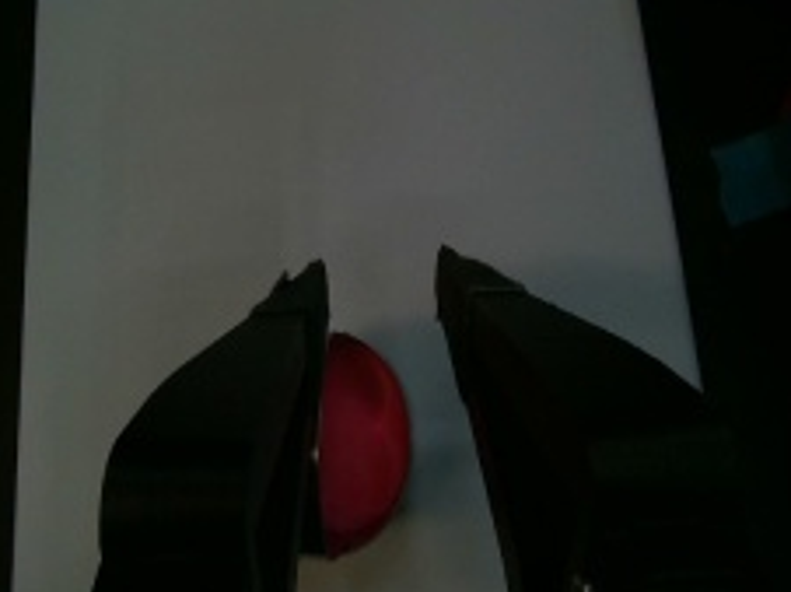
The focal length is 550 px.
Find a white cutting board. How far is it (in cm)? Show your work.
Pixel: (327, 89)
Edges: (29, 220), (673, 220)
Size in the image = 673 - 29 = 644 px
Real size ≈ 27.5 cm
Distance = focal length · real size / size in the image = 550 · 27.5 / 644 = 23.5 cm
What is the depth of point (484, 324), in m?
0.11
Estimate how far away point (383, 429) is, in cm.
19.4
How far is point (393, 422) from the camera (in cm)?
19.5
